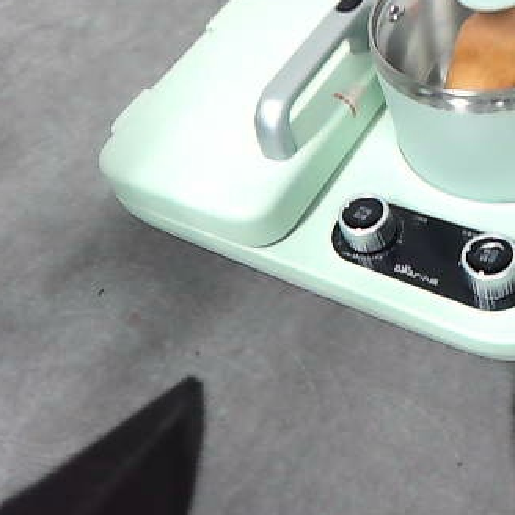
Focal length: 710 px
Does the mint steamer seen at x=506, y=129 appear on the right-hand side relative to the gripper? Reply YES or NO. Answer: YES
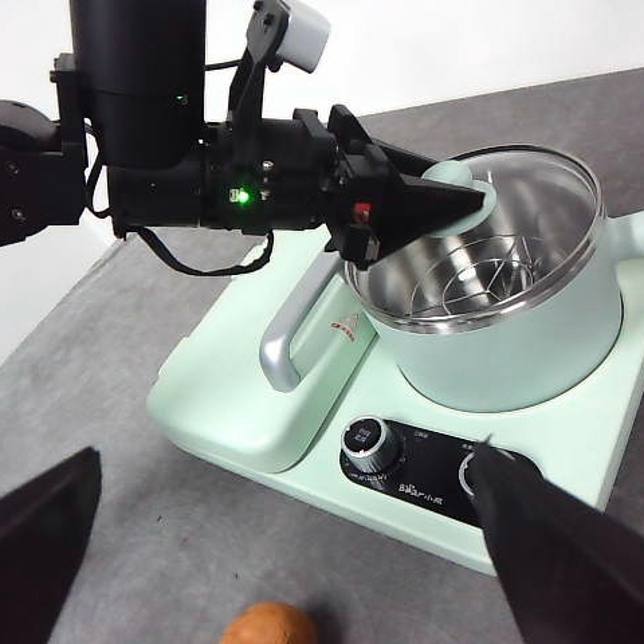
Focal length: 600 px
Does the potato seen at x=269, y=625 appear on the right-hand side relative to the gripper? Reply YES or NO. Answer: NO
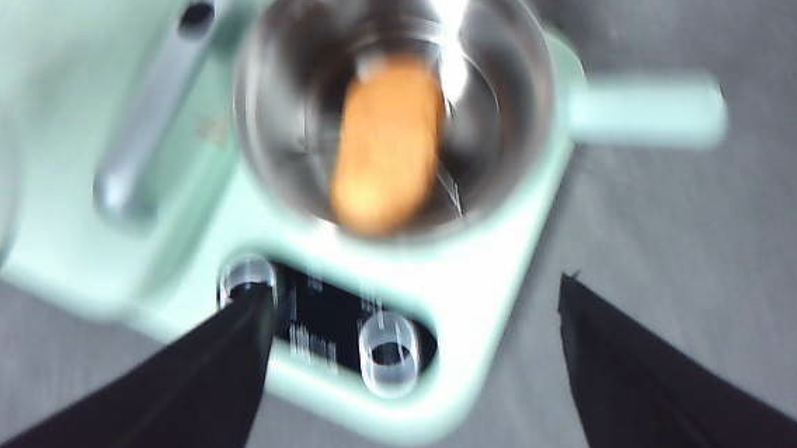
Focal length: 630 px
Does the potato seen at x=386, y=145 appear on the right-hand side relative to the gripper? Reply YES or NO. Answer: NO
